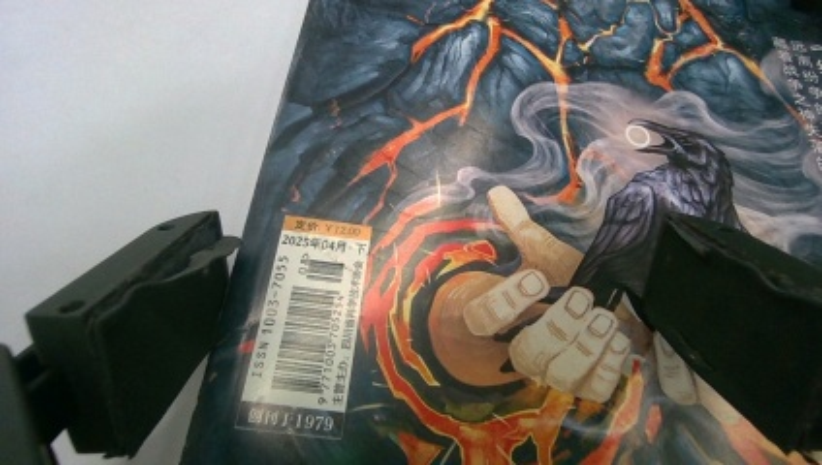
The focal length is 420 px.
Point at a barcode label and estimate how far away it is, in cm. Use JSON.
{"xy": [305, 324], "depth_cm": 7.9}
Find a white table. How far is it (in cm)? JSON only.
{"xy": [126, 105], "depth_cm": 10.8}
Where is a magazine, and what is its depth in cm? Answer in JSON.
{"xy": [543, 146], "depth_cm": 9.9}
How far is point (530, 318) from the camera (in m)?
0.083
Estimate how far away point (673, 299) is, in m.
0.079
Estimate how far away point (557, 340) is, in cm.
8.2
